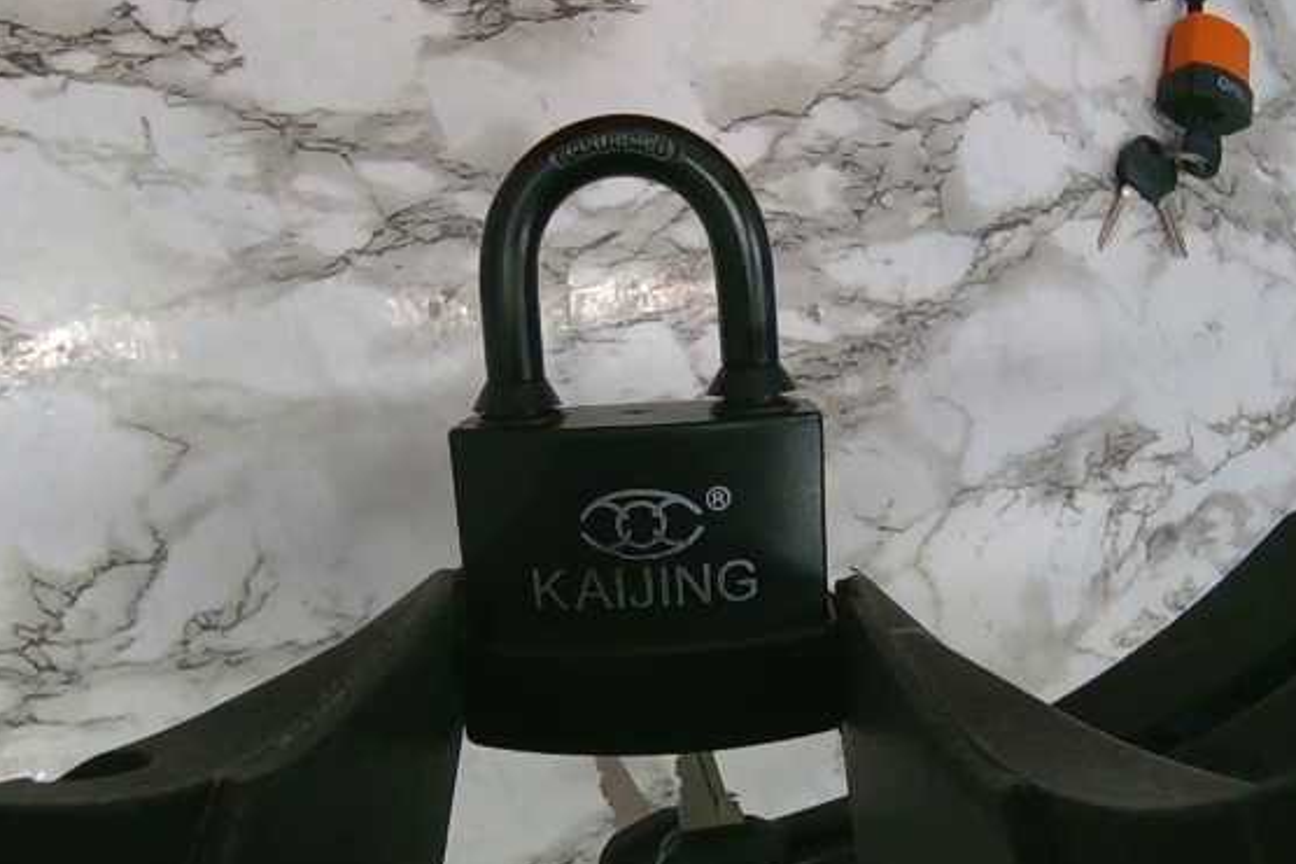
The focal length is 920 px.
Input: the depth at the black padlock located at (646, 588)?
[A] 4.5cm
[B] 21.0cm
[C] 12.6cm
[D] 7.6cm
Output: C
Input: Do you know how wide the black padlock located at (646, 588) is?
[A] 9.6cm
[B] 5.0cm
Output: B
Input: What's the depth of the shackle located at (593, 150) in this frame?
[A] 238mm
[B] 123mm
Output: B
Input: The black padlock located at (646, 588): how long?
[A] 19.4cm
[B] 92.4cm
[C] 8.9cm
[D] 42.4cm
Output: C
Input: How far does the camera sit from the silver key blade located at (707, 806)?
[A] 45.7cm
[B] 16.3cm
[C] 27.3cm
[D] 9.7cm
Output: B
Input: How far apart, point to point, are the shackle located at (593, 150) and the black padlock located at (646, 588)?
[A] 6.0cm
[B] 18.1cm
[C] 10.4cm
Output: A
